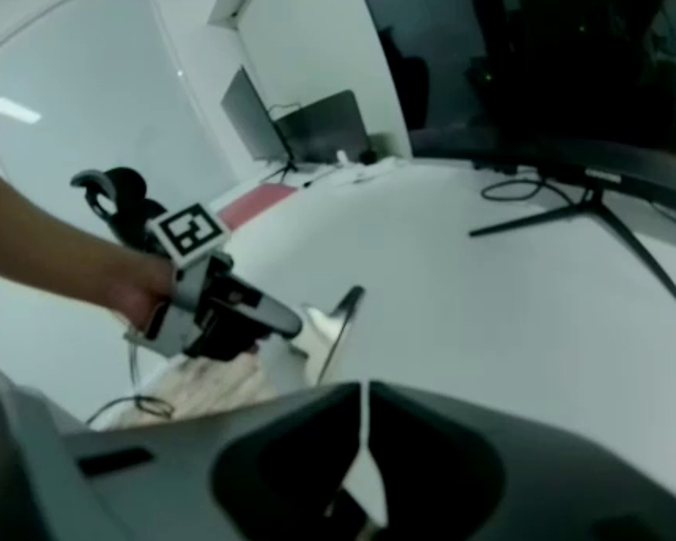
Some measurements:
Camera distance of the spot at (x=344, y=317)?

approx. 0.313 m

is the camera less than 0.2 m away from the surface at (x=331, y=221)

no

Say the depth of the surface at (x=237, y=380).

approx. 1.271 m

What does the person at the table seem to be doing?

Handling items with a hand-held gripper

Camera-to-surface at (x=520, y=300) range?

approx. 0.229 m

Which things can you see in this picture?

A white table, dark screens, black cables, a person's arm, a hand-held gripper with a black-and-white square marker, and a flat red item.

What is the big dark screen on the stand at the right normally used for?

Displaying images from a computer

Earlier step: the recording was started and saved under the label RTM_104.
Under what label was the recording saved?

RTM_104

